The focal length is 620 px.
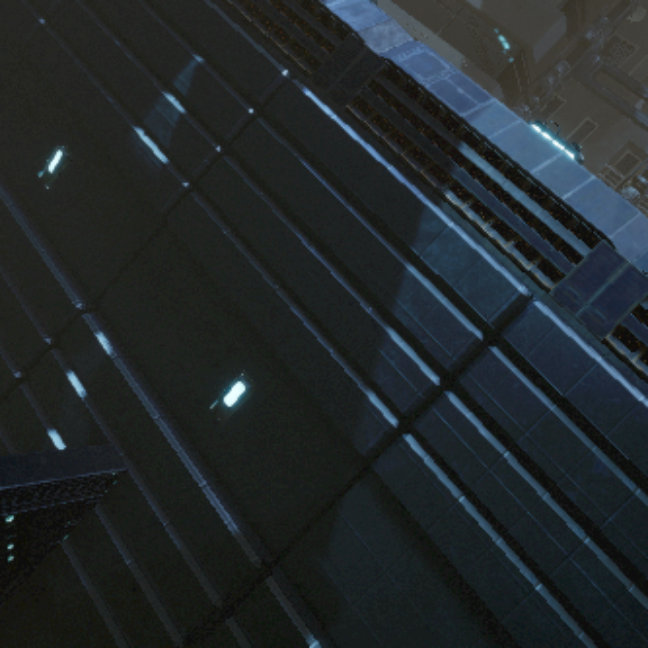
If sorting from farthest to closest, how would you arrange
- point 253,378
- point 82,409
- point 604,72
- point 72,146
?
point 604,72 → point 72,146 → point 82,409 → point 253,378

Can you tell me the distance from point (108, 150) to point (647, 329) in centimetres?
1052

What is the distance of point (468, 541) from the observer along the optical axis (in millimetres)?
9066

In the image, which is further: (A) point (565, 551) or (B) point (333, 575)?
(B) point (333, 575)

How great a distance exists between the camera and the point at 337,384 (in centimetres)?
1013

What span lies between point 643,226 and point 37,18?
1350cm

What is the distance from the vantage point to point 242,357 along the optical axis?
11.2 metres

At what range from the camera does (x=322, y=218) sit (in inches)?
415

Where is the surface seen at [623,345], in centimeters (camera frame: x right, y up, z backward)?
(442, -29, -885)

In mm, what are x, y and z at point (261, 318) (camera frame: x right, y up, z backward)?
(-1012, 150, -10823)

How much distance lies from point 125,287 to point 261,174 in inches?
140

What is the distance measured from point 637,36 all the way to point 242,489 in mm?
20314

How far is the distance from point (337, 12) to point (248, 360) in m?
6.82

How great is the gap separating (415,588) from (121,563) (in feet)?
16.9

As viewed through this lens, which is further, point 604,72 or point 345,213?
point 604,72

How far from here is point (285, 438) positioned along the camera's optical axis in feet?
34.9

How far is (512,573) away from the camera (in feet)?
28.8

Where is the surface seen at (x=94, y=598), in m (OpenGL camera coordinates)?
(-3.87, -4.64, -11.62)

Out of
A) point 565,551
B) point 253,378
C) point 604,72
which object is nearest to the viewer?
point 565,551

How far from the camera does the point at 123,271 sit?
12563mm

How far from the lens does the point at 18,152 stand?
1402 centimetres

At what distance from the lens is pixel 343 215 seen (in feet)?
34.1

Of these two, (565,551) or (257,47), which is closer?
(565,551)
